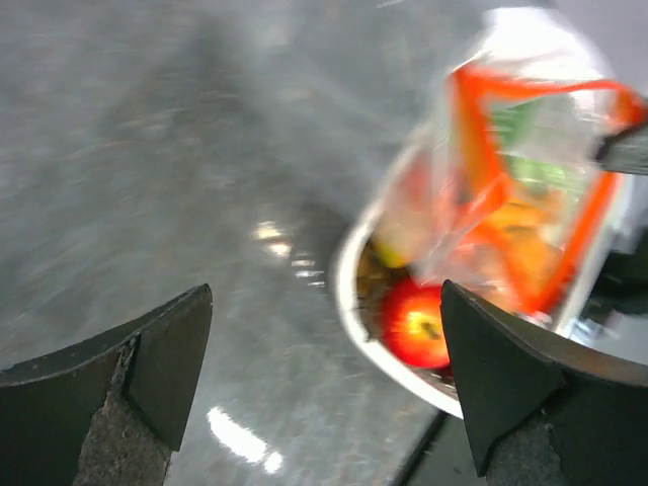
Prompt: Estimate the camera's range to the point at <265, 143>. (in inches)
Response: 14.7 in

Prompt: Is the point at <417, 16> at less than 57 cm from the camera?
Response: yes

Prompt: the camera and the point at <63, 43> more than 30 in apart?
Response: no

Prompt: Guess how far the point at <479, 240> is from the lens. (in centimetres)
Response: 34.0 cm

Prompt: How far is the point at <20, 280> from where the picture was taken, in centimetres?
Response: 30.1 cm

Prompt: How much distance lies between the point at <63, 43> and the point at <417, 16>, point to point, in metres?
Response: 0.349 m

